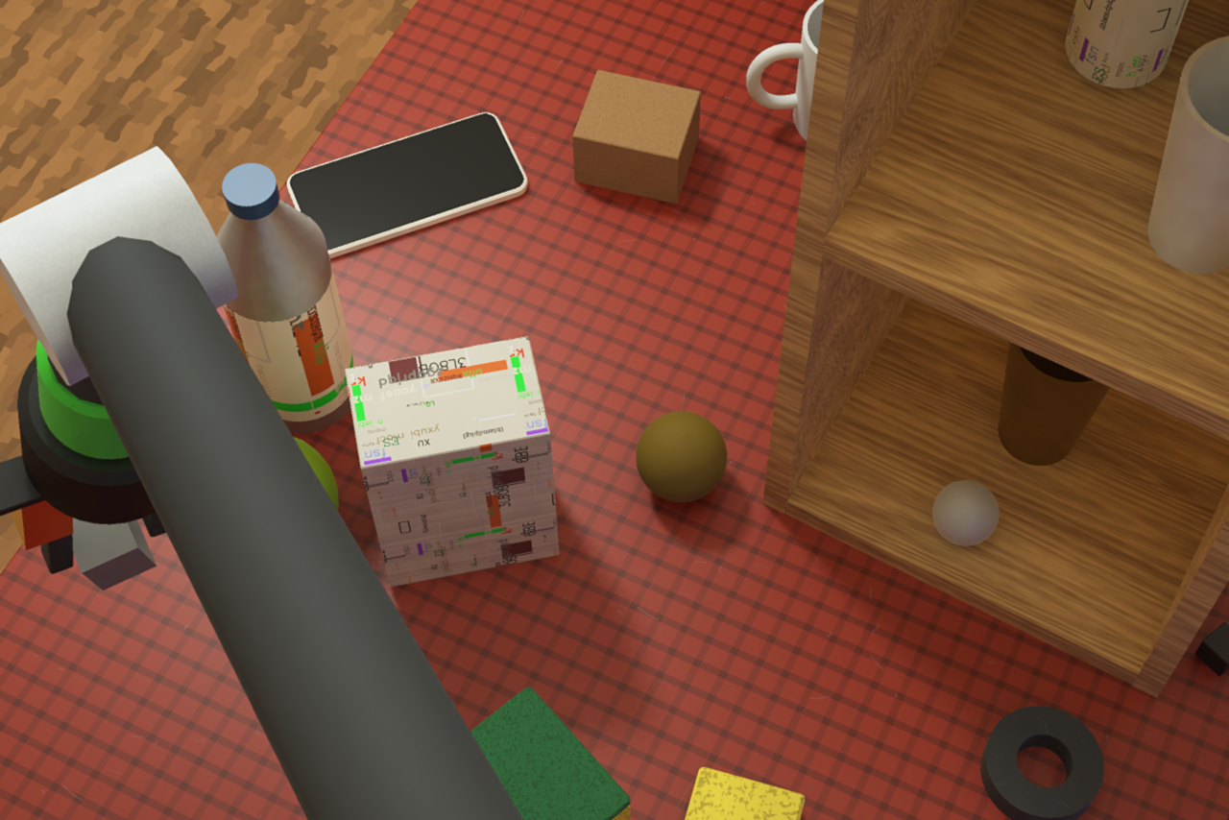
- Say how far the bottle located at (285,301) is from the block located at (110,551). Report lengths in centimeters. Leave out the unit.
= 25.8
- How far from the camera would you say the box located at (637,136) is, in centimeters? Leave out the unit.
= 129.5
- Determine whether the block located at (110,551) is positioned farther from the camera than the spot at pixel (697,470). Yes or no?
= no
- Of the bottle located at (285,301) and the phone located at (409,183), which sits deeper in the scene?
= phone
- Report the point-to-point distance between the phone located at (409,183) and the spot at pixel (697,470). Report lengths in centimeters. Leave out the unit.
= 31.7
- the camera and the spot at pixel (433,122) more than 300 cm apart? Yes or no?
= no
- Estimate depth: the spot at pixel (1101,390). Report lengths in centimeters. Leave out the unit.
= 111.6
